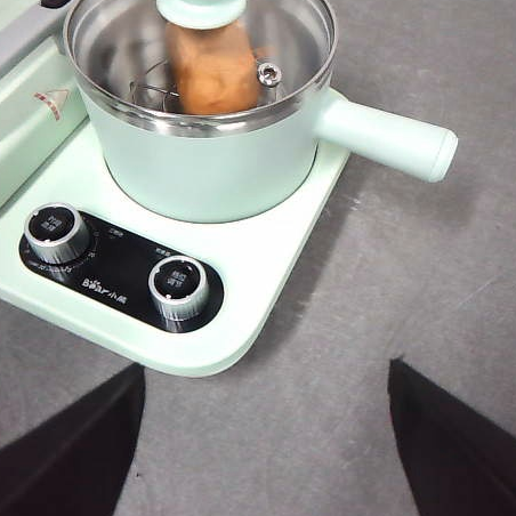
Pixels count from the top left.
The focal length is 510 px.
Prompt: What left-right and up-down translation of the end effector aligns it with the orange-brown potato at (210,63), leaving depth alone?
[1] right by 3.3 cm, then up by 6.8 cm
[2] right by 3.3 cm, then down by 6.8 cm
[3] left by 3.3 cm, then down by 6.8 cm
[4] left by 3.3 cm, then up by 6.8 cm
Response: [4] left by 3.3 cm, then up by 6.8 cm

Prompt: How far is the orange-brown potato at (210,63) in front of your fingers, counting only the direction they point?
[1] 21.8 cm
[2] 47.3 cm
Response: [1] 21.8 cm

